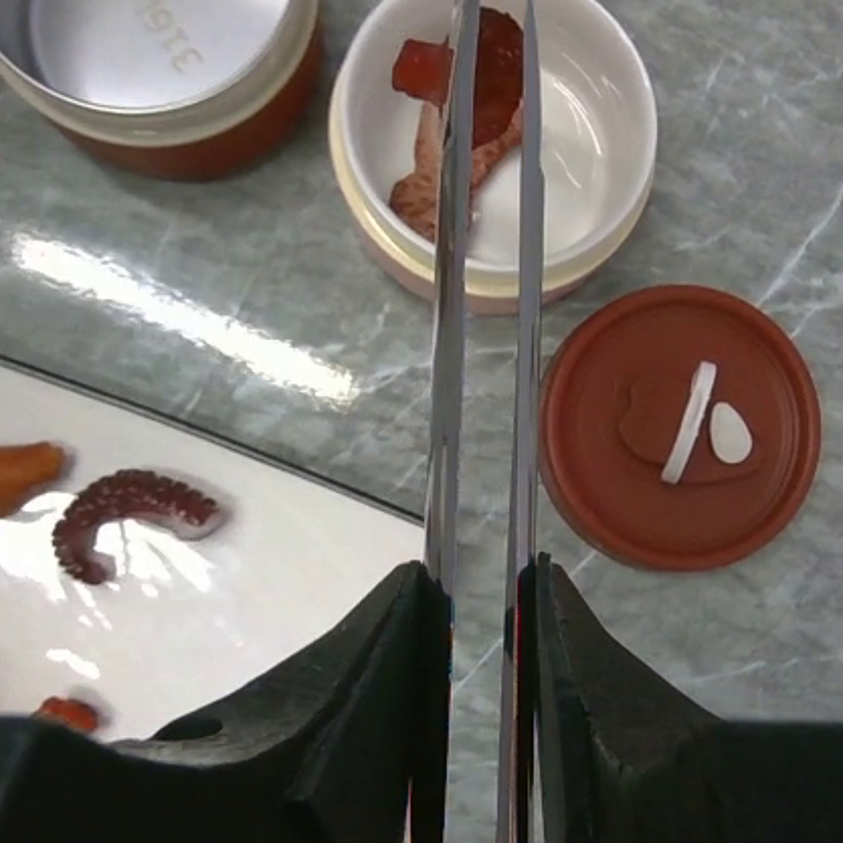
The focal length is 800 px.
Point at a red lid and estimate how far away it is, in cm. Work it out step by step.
Pixel: (617, 385)
Edges: (680, 286), (680, 569)
Size in the image = 569 - 286 = 283 px
True size ~ 11.1 cm
Distance from the camera = focal length * true size / size in the image = 800 * 11.1 / 283 = 31.4 cm
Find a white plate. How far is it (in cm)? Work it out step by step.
Pixel: (195, 617)
Edges: (56, 693), (159, 416)
Size in the image = sqrt((159 - 56)**2 + (693 - 416)**2) = 296 px
True size ~ 10.9 cm
Distance from the camera = focal length * true size / size in the image = 800 * 10.9 / 296 = 29.5 cm
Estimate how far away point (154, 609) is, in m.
0.293
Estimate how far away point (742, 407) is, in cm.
31.8
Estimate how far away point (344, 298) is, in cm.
31.7
